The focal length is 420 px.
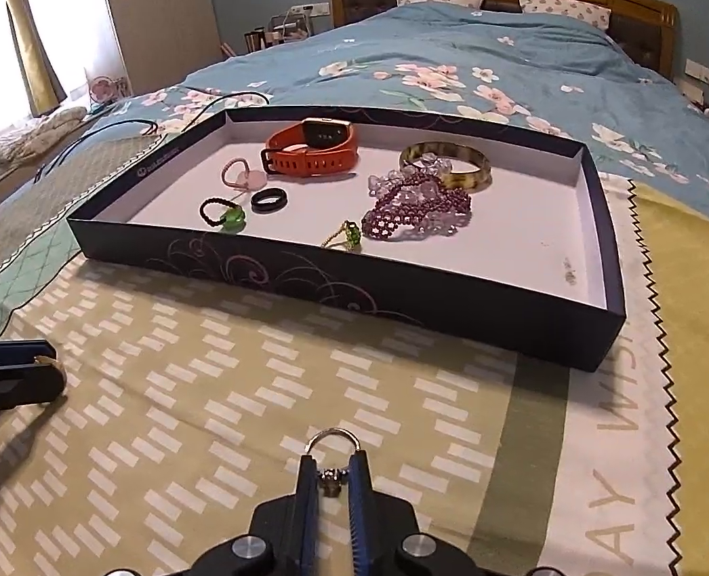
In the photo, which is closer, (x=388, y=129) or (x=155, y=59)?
(x=388, y=129)

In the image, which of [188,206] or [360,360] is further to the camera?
[188,206]

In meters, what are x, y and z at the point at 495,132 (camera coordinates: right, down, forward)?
(0.102, -0.117, 0.279)

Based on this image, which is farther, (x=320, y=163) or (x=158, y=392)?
(x=320, y=163)

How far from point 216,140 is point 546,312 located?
1.021 feet

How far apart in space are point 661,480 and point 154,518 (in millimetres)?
181

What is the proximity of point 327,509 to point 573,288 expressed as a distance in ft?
0.500

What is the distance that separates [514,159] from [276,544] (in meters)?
0.286

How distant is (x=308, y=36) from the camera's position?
7.254 ft

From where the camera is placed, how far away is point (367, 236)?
0.724 feet

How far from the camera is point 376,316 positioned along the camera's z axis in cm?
17.6

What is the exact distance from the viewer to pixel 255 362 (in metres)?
0.161

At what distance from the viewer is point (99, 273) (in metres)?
0.222

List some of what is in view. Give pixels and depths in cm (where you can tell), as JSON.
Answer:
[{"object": "black ring", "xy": [271, 199]}, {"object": "orange watch", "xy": [314, 146]}, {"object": "dark tray", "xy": [348, 295], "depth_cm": 17.3}, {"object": "bangle", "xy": [446, 163]}, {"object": "silver ring", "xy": [334, 446]}]

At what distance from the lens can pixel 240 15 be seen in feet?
7.673

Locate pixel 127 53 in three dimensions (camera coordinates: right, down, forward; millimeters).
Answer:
(-1270, -1463, 1914)

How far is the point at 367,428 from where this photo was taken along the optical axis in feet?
0.447

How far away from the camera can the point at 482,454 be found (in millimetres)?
125
